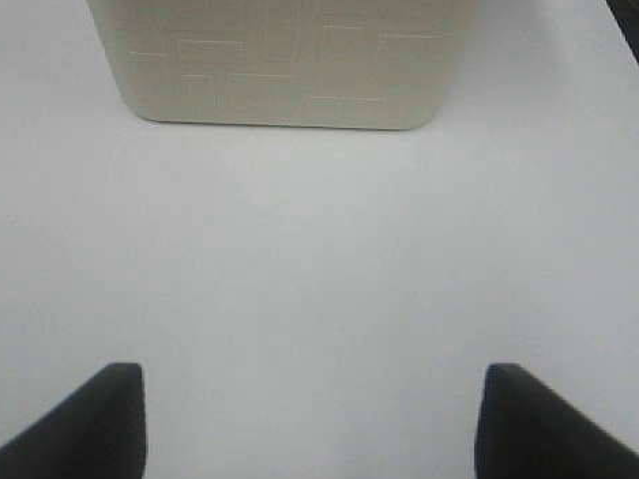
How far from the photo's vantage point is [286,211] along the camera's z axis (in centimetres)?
38.9

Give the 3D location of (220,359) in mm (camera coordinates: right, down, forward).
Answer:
(-49, 60, 339)

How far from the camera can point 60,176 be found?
39.4 centimetres

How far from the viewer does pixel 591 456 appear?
0.087 m

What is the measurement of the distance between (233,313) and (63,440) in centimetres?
26.5

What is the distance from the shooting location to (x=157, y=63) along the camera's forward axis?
377mm

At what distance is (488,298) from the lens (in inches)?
14.40

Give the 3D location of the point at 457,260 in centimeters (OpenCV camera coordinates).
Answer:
(7.6, 1.2, 37.8)

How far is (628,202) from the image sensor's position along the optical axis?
1.328ft

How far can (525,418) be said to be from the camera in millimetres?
100

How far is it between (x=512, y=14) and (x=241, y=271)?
0.925 ft

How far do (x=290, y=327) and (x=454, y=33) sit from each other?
0.171 m

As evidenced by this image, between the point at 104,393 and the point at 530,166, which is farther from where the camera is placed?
the point at 530,166

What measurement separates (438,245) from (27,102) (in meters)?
0.262

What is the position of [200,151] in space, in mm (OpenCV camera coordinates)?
(-71, -53, 409)

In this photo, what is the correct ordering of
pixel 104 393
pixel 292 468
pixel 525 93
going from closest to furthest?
pixel 104 393
pixel 292 468
pixel 525 93

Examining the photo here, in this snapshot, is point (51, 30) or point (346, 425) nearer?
point (346, 425)

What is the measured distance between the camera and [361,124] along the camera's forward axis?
419 millimetres

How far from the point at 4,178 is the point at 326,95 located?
19.0 centimetres

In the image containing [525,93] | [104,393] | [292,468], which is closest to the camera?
[104,393]

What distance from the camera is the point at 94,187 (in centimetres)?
39.1

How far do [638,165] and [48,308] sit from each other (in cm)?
34.9
